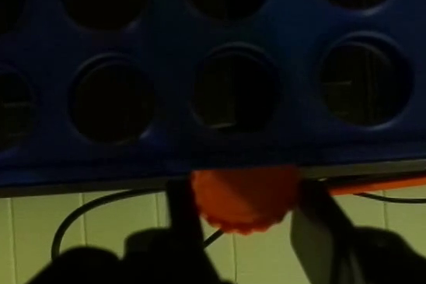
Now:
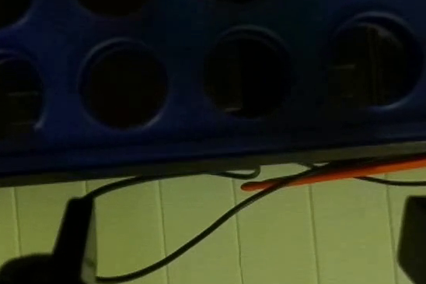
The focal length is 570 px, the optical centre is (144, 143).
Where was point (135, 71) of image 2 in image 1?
[125, 86]
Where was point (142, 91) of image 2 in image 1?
[131, 106]
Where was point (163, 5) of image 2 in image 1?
[153, 20]
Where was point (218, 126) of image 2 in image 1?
[207, 143]
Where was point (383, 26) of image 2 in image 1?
[374, 45]
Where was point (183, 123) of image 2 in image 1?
[171, 139]
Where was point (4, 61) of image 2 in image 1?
out of view
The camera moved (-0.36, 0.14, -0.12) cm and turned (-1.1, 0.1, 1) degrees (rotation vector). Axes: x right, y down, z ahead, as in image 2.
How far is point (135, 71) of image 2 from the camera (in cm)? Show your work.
In image 1: (125, 86)
Lens distortion: small
With the camera's turn undone = (125, 86) rotated by (1.1, -0.1, -1) degrees = (123, 75)
Shift in x = 123 - 135 = -12 px
Pixels from centre = 123 - 144 = -21 px
Depth = (focal length * move right - pixels from centre * move ahead) / shift = (570 * (-0.36) - (-21) * (-0.12)) / (-12) = (-205.2 - 2.52) / (-12) = -207.72 / (-12) = 17.3 cm
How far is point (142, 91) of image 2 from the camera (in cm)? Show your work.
In image 1: (131, 106)
Lens distortion: small
With the camera's turn undone = (131, 106) rotated by (1.1, -0.1, -1) degrees = (129, 95)
Shift in x = 129 - 142 = -13 px
Pixels from centre = 129 - 144 = -15 px
Depth = (focal length * move right - pixels from centre * move ahead) / shift = (570 * (-0.36) - (-15) * (-0.12)) / (-13) = (-205.2 - 1.8) / (-13) = -207 / (-13) = 15.9 cm
